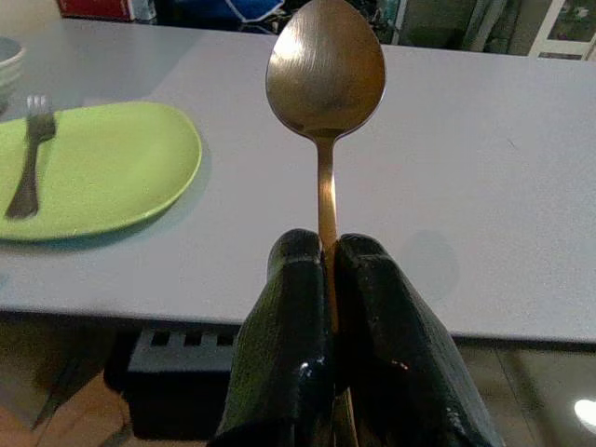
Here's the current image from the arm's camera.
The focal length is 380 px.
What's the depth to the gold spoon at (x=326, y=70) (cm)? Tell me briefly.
Somewhere near 12.7cm.
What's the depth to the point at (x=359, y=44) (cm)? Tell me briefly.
Somewhere near 12.7cm.
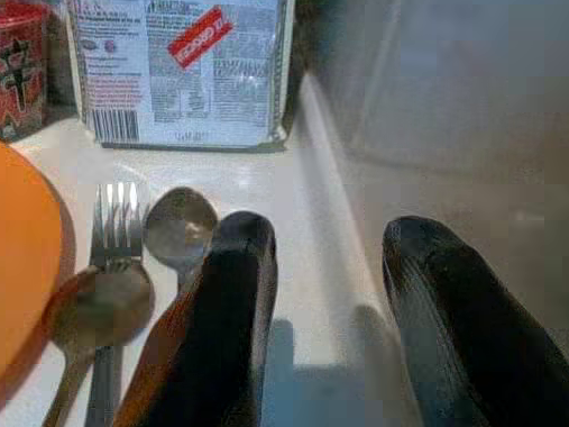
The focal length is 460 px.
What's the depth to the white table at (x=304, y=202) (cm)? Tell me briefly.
Somewhere near 28.3cm.
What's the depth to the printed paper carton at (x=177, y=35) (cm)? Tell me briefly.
Somewhere near 27.8cm.
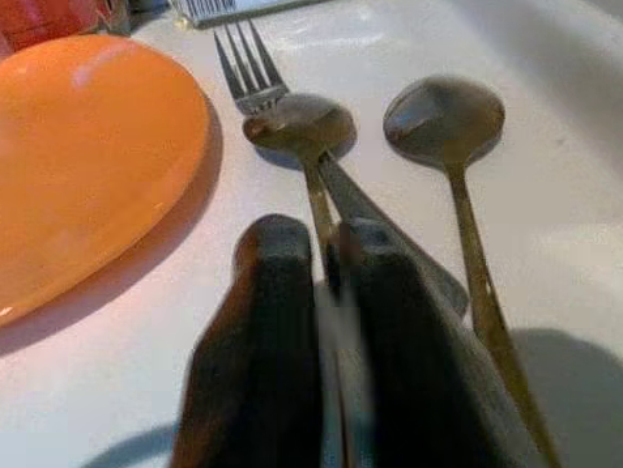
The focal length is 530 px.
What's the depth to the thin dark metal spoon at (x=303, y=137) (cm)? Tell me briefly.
Somewhere near 18.8cm.
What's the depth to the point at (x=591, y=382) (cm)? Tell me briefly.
Somewhere near 10.6cm.
